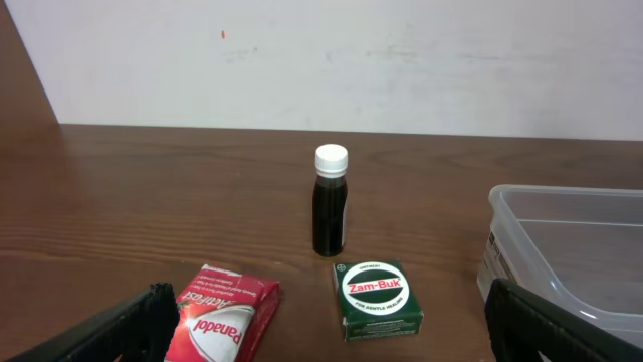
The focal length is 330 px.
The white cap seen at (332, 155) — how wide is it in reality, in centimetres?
I'd say 2.8 centimetres.
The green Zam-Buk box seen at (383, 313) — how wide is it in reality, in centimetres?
I'd say 6.2 centimetres.
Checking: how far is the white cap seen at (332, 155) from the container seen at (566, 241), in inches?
It comes to 9.1 inches.
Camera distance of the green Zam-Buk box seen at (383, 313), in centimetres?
25.7 centimetres, roughly.
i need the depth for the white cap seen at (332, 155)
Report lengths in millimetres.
It's about 291 millimetres away.
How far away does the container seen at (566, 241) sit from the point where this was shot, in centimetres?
Roughly 29.7 centimetres from the viewpoint.
